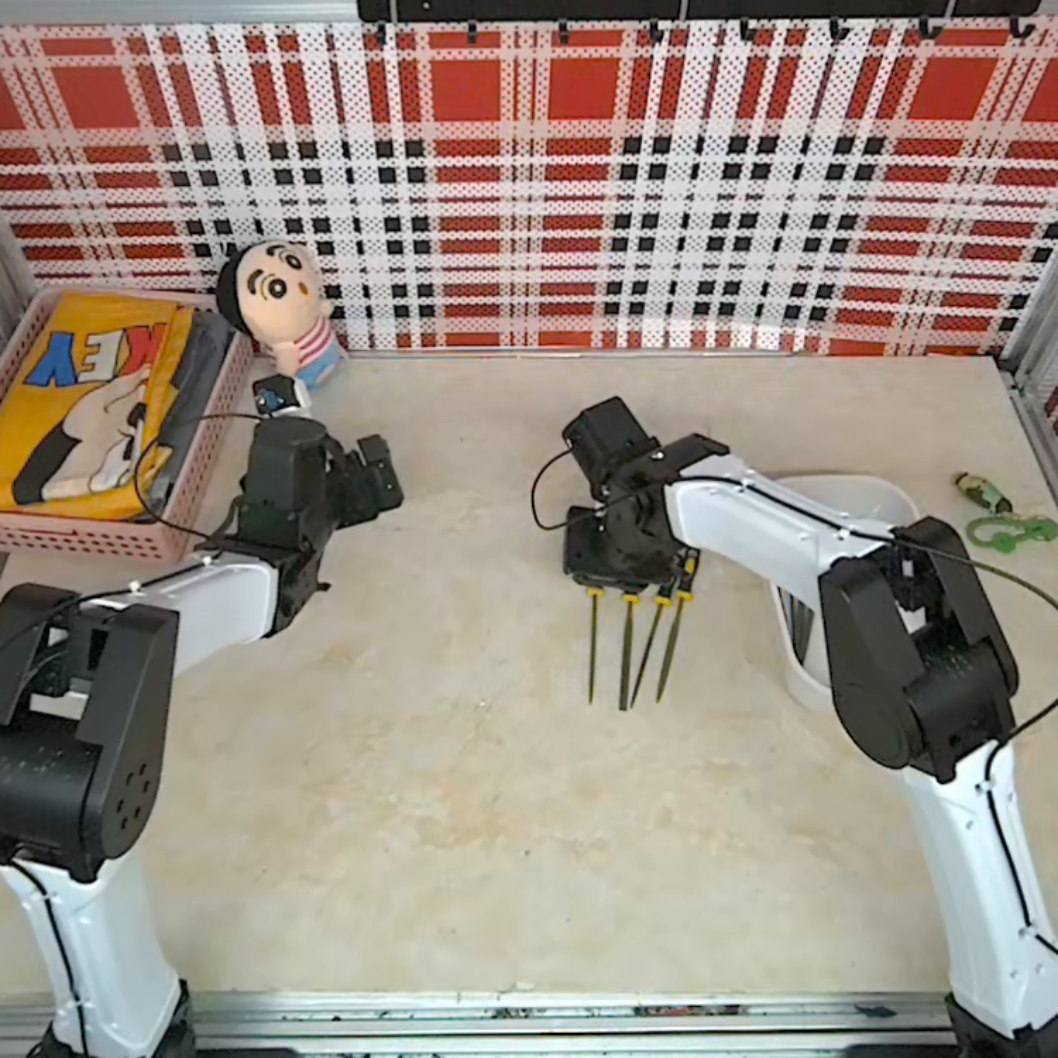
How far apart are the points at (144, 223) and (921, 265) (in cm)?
88.3
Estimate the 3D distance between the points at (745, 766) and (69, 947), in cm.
57.6
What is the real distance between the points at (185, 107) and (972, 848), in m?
0.926
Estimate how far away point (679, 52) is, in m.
0.984
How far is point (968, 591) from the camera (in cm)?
61.1
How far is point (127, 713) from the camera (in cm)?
51.5
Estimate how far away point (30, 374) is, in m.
1.113
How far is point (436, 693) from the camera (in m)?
0.961
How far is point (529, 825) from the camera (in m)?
0.881
